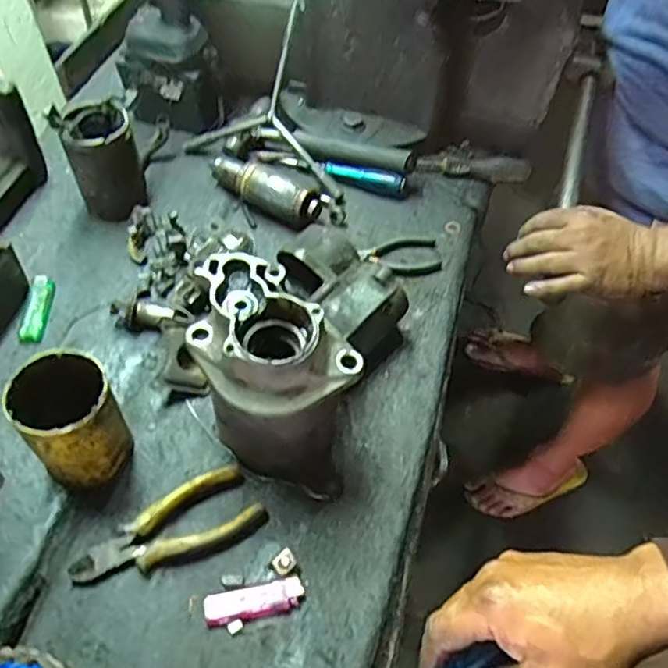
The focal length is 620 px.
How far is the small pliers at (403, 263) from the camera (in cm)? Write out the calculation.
Opposite edges: (358, 256), (440, 256)
Actual size across the line of sight ≈ 9.3 cm
Size in the image = 440 - 358 = 82 px
Distance from the camera = focal length * actual size / size in the image = 620 * 9.3 / 82 = 70.3 cm
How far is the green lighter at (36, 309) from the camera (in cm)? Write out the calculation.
Opposite edges: (45, 275), (27, 343)
Actual size across the line of sight ≈ 7.5 cm
Size in the image = sqrt((45 - 27)^2 + (343 - 275)^2) = 70 px
Distance from the camera = focal length * actual size / size in the image = 620 * 7.5 / 70 = 66.4 cm
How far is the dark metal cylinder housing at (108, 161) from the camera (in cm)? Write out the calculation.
Opposite edges: (87, 104), (117, 222)
Actual size across the line of sight ≈ 13.6 cm
Size in the image = sqrt((117 - 87)^2 + (222 - 104)^2) = 122 px
Distance from the camera = focal length * actual size / size in the image = 620 * 13.6 / 122 = 69.1 cm
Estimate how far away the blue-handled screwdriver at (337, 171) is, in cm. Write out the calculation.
Opposite edges: (253, 155), (405, 187)
Actual size across the line of sight ≈ 19.4 cm
Size in the image = sqrt((405 - 253)^2 + (187 - 155)^2) = 155 px
Distance from the camera = focal length * actual size / size in the image = 620 * 19.4 / 155 = 77.6 cm
